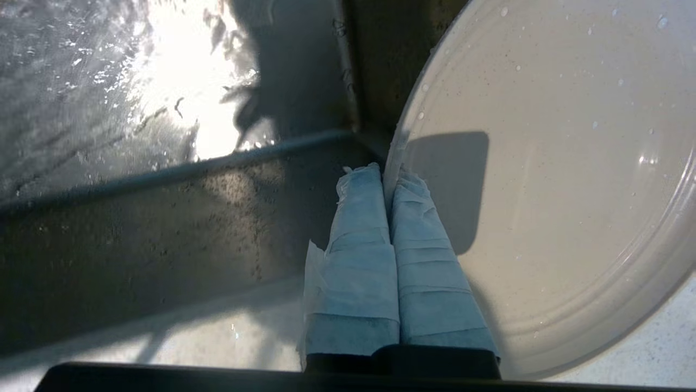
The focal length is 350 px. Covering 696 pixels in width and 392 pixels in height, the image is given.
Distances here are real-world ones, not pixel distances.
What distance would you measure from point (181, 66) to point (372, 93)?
0.578 feet

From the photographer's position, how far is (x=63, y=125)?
0.307m

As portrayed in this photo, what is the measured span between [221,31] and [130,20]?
2.88 inches

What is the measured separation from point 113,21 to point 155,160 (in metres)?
0.122

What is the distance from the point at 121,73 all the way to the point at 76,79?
3.5 cm

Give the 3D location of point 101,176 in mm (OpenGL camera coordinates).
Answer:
(-232, 21, -329)

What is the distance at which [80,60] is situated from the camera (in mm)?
295

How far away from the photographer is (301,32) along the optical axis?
32.8 centimetres

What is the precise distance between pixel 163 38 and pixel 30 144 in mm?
147

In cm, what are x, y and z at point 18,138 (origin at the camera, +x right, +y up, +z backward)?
(-28.2, 5.1, -29.9)

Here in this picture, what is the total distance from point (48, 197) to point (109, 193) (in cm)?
5.4

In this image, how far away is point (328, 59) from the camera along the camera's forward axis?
0.339 meters

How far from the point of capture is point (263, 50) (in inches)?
12.80

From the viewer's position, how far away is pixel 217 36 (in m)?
0.315

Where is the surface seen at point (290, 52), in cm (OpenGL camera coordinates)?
(-5.5, 13.8, -33.2)

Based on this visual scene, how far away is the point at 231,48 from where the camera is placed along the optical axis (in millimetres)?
321

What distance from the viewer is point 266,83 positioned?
0.338m

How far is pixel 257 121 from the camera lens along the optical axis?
348 millimetres
